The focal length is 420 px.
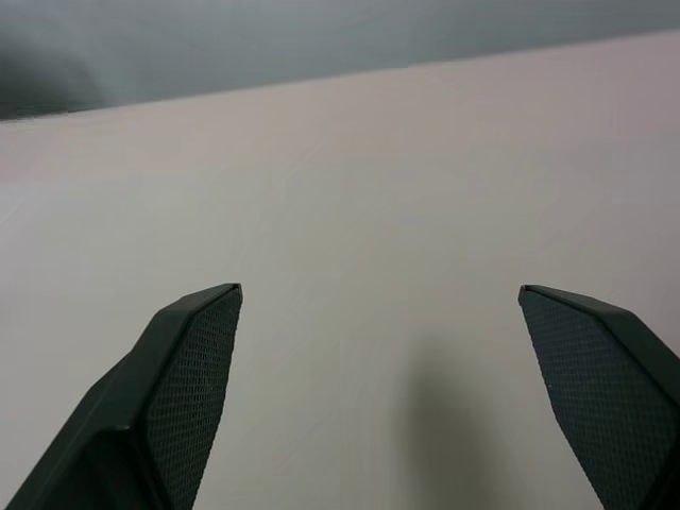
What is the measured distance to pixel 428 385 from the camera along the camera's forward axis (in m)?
0.14

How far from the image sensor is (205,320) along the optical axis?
0.256ft

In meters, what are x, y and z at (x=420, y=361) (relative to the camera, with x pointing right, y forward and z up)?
(0.030, 0.149, -0.038)

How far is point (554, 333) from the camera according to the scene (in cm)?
8.7

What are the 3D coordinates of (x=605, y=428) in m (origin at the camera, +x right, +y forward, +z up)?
(0.046, 0.070, -0.029)

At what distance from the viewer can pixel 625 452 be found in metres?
0.07

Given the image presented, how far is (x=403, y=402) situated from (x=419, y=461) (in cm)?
2.0

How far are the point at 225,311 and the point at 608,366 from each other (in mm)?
73

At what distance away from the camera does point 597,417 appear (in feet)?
0.24

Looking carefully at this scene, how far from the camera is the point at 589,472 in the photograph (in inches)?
2.91

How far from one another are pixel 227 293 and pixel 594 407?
0.07 m

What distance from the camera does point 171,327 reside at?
71 mm

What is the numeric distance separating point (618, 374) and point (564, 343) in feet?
0.05

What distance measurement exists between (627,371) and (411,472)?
0.271 ft

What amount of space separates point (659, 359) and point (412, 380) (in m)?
0.09

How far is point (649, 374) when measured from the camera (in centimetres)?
6.1

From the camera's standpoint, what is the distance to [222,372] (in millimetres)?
87

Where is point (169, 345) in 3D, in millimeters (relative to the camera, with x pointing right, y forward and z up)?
(-26, 66, -14)
